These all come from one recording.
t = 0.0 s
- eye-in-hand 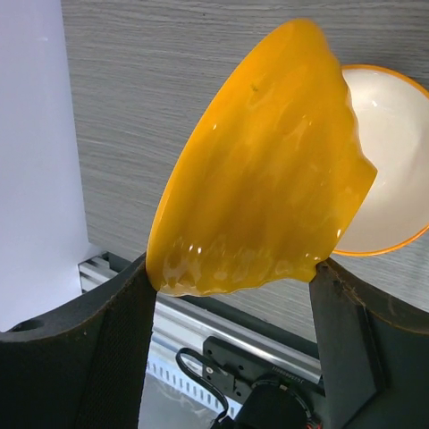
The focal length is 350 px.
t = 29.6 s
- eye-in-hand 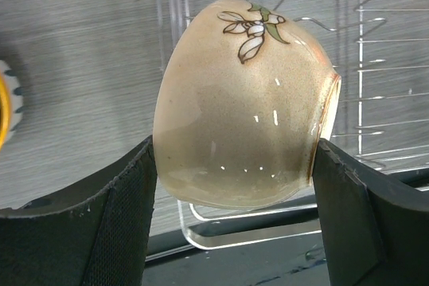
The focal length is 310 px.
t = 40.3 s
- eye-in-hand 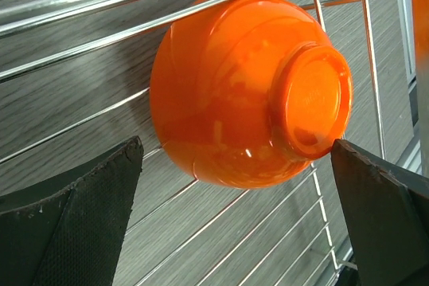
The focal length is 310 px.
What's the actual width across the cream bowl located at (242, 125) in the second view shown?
~7.6 cm.
